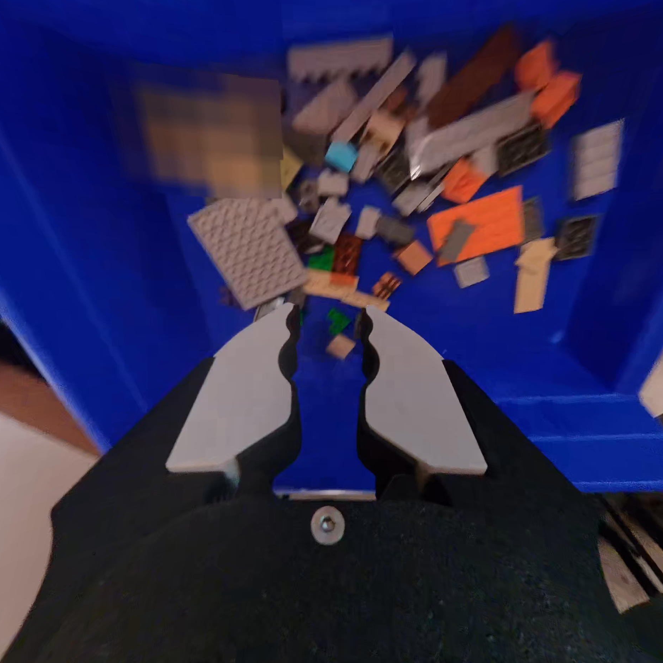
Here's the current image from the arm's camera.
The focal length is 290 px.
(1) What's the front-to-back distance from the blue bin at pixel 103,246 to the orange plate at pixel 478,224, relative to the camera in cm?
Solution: 3.2 cm
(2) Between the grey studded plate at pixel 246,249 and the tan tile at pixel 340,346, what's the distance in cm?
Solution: 9.4 cm
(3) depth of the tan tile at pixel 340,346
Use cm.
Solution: 21.5 cm
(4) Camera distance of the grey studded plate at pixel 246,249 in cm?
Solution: 17.7 cm
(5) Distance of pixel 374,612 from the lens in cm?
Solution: 4.1 cm
